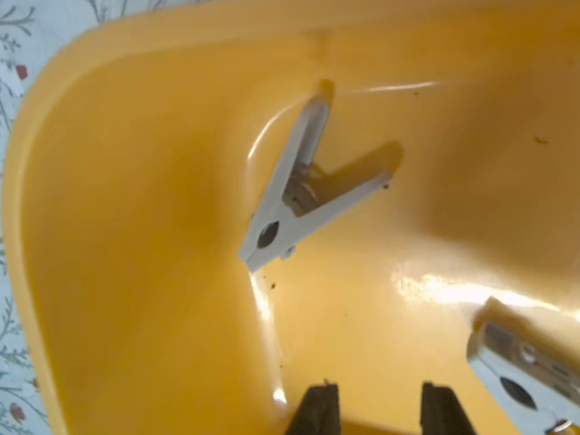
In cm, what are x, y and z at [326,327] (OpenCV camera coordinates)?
(1.4, 3.4, 15.7)

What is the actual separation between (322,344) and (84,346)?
0.071 m

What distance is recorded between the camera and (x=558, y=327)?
117 mm

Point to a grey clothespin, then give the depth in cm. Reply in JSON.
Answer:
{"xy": [297, 185], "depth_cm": 13.7}

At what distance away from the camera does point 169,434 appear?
14.9 centimetres

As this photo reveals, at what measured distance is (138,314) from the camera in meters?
0.138

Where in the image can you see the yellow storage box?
[161, 62]

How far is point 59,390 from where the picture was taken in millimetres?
126

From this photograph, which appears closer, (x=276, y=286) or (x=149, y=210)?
(x=149, y=210)

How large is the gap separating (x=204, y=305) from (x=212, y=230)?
2.3cm

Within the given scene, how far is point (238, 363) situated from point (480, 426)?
0.083 m

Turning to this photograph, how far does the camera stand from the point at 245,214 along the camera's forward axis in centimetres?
15.5

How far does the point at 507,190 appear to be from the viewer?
0.111 metres

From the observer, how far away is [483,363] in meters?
0.116

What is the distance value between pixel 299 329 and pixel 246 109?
74mm

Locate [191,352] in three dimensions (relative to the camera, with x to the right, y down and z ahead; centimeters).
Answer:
(-2.8, 3.8, 15.3)

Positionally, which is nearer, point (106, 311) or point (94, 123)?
point (94, 123)

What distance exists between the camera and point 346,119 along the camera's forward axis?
129 millimetres

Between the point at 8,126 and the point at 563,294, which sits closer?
the point at 563,294
